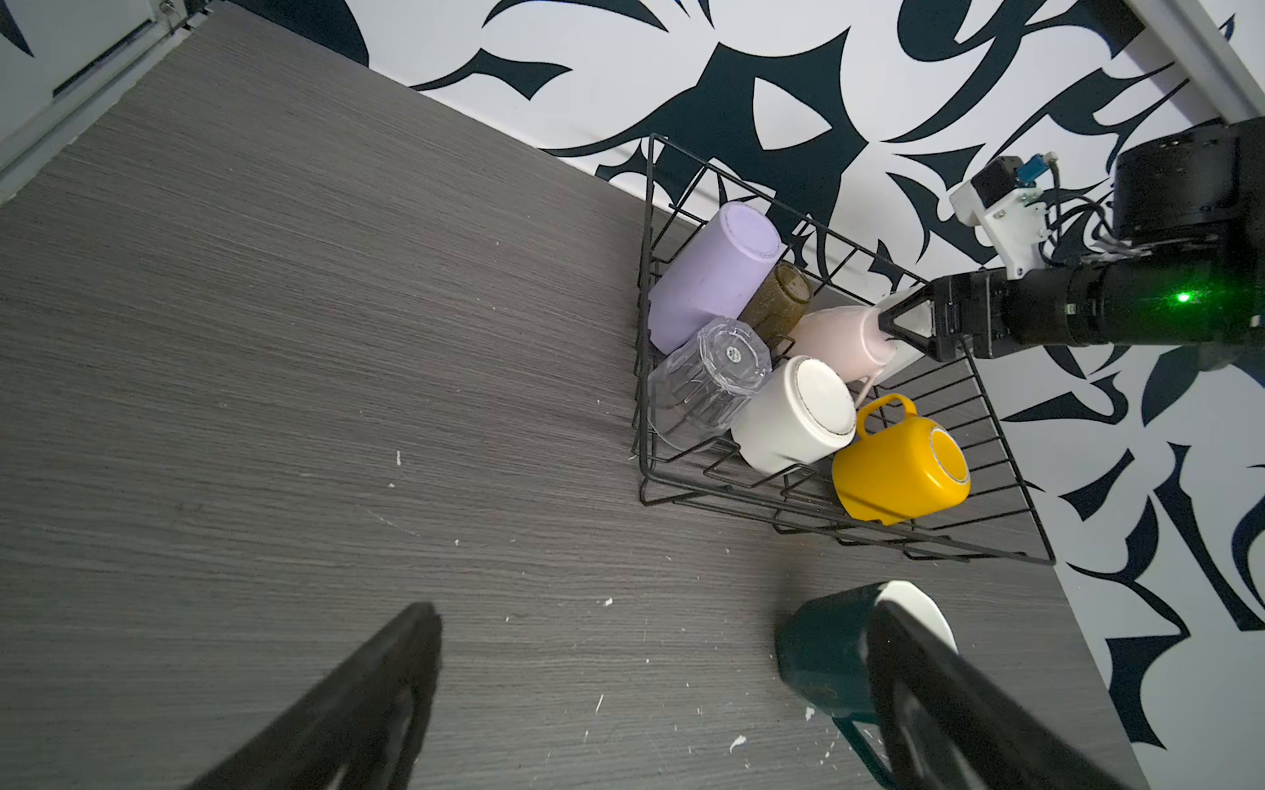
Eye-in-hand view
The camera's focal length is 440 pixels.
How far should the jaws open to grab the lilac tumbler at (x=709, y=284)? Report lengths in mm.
71 mm

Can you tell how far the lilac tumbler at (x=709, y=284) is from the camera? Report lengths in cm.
36.8 cm

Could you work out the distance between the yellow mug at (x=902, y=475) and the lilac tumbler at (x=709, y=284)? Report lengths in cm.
24.1 cm

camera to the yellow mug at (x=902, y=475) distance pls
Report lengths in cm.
40.1 cm

